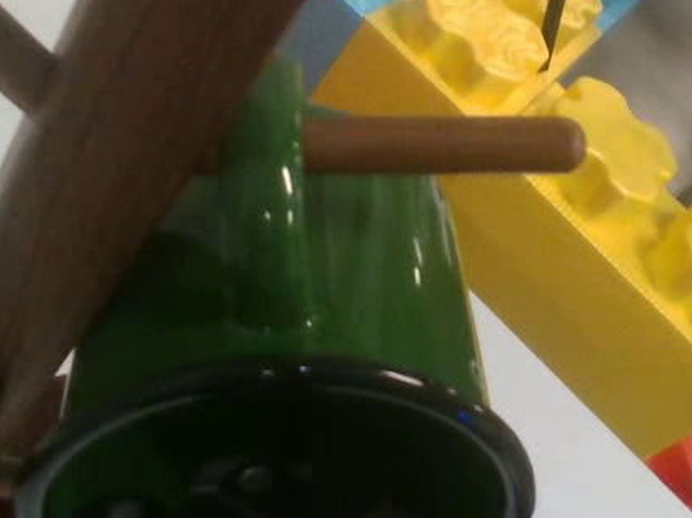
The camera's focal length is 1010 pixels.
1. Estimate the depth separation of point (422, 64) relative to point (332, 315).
approx. 66.8 centimeters
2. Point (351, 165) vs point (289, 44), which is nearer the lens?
point (351, 165)
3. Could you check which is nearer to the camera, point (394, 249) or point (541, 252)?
point (394, 249)
